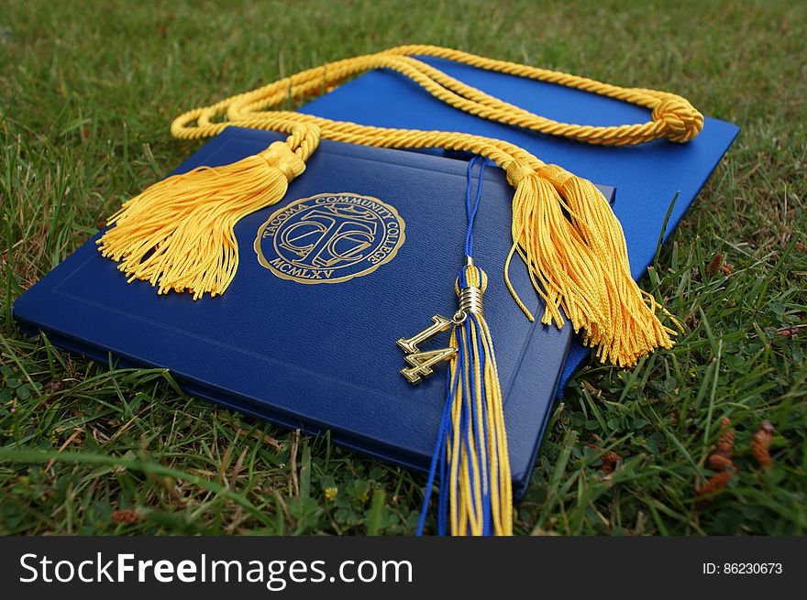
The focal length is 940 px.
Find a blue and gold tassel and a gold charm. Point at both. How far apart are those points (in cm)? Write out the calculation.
Blue and gold tassel: at (470, 413), depth ≈ 35.2 cm
Gold charm: at (427, 355), depth ≈ 36.9 cm
Offset across the image ≈ 2.6 cm
Depth offset = 36.9 - 35.2 = 1.7 cm
Straight-line distance = √(offset across the image² + depth offset²) = √(2.6² + 1.7²) = 3.1 cm
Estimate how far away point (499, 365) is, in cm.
36.9
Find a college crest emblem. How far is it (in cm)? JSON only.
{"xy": [330, 238], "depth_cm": 43.0}
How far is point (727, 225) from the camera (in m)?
0.49
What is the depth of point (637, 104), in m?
0.55
